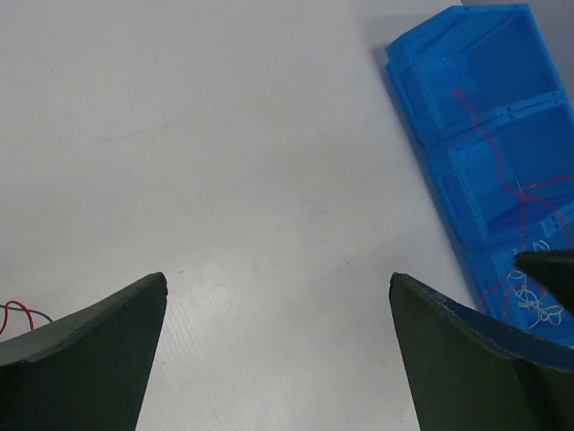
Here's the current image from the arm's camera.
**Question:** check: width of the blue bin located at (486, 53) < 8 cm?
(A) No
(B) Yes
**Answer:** A

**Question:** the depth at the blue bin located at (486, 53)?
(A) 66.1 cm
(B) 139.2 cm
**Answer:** A

